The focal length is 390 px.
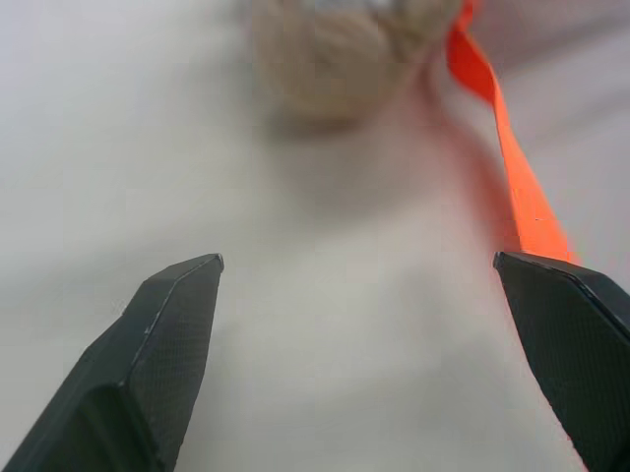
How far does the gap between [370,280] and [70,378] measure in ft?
0.29

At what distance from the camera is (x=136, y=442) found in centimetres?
6.0

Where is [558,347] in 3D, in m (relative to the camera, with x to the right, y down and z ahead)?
(0.047, 0.021, 0.074)

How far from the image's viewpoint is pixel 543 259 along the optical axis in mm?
87

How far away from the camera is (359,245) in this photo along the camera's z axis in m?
0.14

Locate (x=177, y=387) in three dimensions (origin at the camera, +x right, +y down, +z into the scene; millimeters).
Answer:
(-25, 28, 71)

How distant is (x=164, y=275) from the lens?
0.254 ft

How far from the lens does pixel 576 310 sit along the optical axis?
6.9 centimetres

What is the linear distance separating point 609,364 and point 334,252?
84mm

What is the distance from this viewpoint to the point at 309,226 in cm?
14.0

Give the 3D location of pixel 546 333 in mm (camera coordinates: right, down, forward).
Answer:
(47, 19, 77)

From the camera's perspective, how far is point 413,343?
0.367ft

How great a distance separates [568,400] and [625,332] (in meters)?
0.02

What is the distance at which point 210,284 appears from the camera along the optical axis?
0.306 feet

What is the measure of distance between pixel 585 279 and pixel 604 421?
0.02 metres

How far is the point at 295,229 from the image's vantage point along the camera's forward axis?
0.453ft
